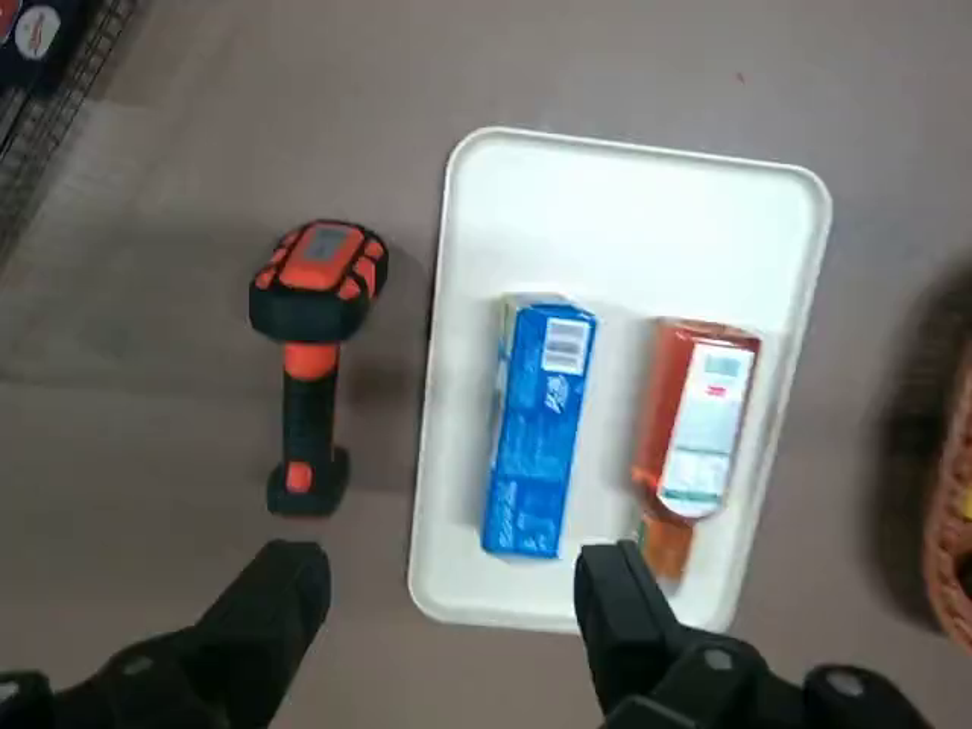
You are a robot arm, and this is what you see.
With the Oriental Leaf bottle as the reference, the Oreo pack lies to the left in the picture.
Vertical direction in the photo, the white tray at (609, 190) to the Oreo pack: down.
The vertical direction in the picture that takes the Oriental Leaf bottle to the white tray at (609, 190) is up.
